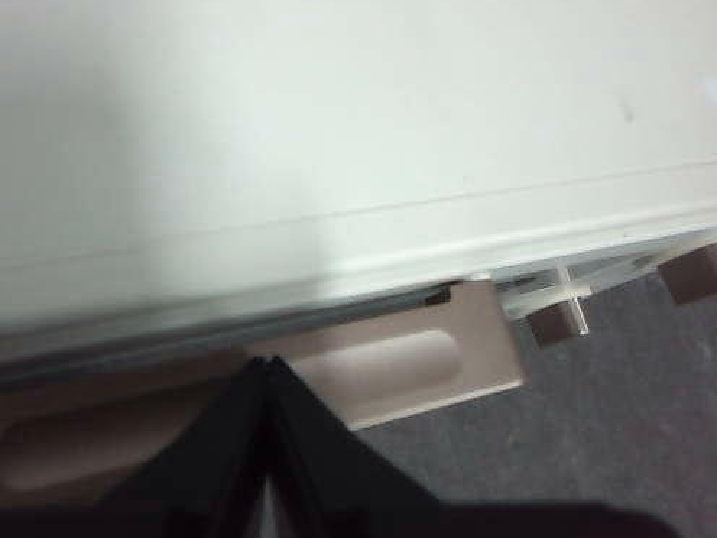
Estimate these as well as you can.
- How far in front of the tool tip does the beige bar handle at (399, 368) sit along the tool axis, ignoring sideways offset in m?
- 0.021 metres
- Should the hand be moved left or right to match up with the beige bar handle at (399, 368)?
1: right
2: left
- 1
